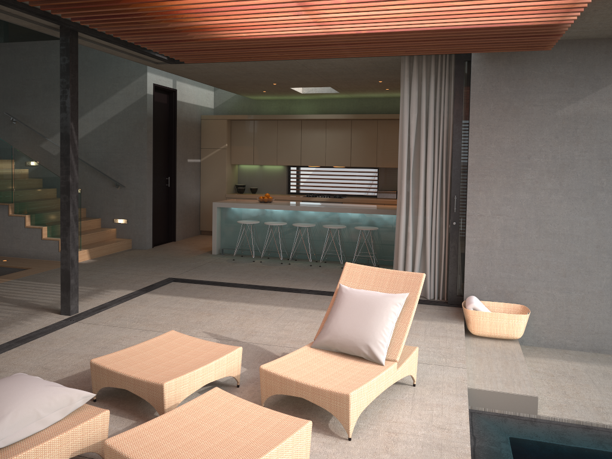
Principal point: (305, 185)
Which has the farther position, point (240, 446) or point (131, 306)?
point (131, 306)

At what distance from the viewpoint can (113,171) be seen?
31.4 ft

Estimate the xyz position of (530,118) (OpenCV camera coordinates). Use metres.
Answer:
(2.39, -0.71, 5.63)

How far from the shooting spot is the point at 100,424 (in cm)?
281

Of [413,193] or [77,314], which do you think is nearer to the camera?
[77,314]

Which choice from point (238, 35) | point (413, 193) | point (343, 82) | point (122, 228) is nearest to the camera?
point (238, 35)

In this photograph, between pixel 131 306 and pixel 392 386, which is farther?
pixel 131 306

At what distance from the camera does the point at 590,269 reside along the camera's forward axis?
18.1 ft

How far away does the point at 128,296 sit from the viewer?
624 centimetres

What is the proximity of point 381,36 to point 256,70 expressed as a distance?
3.34 metres

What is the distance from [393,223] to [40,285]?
509cm

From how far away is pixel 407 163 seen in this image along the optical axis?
255 inches

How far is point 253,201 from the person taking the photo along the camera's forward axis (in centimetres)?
932

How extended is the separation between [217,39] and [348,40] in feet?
4.03

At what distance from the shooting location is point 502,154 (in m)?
5.72

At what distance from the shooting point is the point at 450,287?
6.12 metres

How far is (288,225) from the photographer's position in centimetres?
887

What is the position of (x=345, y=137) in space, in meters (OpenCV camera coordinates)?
(0.80, -0.97, 10.67)

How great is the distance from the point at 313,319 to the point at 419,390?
1843 millimetres

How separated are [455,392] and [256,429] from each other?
176 centimetres

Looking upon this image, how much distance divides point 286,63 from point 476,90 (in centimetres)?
262

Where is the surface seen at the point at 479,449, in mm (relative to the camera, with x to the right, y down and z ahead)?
(1195, 1823, 3648)

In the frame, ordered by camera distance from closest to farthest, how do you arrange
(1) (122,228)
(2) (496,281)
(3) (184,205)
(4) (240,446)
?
(4) (240,446)
(2) (496,281)
(1) (122,228)
(3) (184,205)
